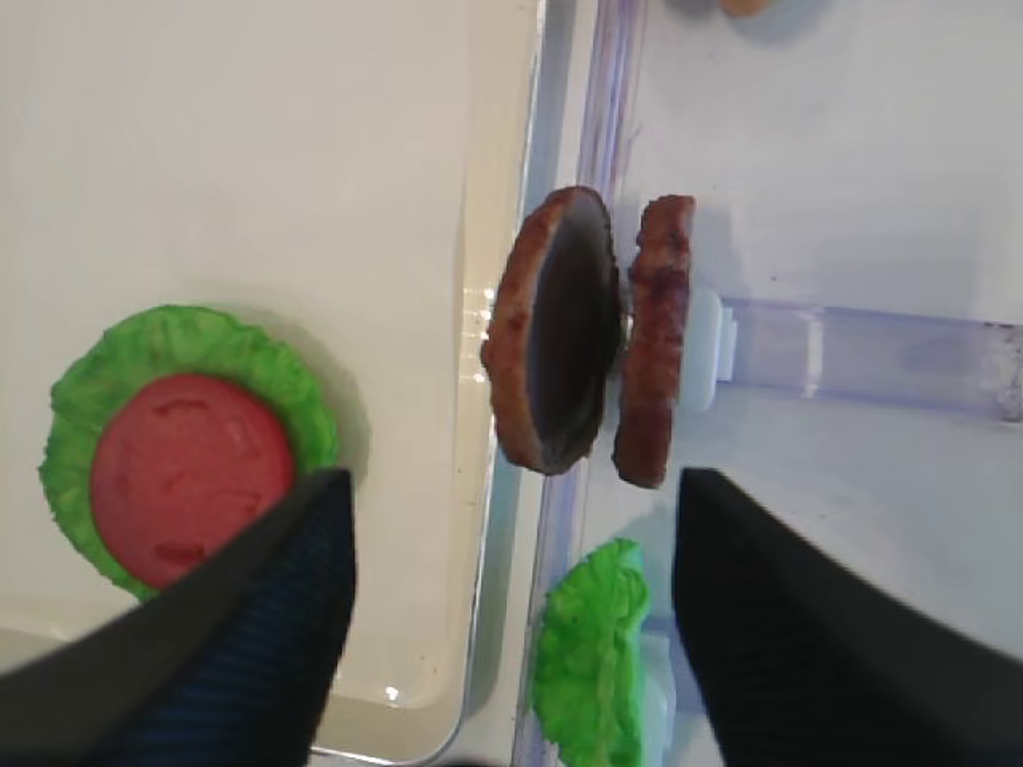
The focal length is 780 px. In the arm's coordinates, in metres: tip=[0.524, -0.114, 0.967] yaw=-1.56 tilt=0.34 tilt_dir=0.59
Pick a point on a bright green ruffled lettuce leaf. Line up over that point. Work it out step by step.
Bright green ruffled lettuce leaf: at (587, 675)
Going straight down, the gripper lands at: (589, 395)
Gap right in the image ≈ -0.002 m
Gap up in the image ≈ -0.112 m
Image right, in the arm's axes = (cos(yaw), sin(yaw)) = (cos(-1.56), sin(-1.56)) = (0.011, -1.000)
Image up, in the arm's axes = (-sin(yaw), cos(yaw)) = (1.000, 0.011)
Move = gap right × image right + gap up × image up = -0.002 × (0.011, -1.000) + (-0.112) × (1.000, 0.011) = (-0.112, 0.001) m
Target = tip + move = (0.524, -0.114) + (-0.112, 0.001) = (0.412, -0.113) m
Distance to move = √((-0.112)² + 0.001²) = 0.112 m
Lined up before the move (within 0.02 m)? 0.112 ≥ 0.02, so no
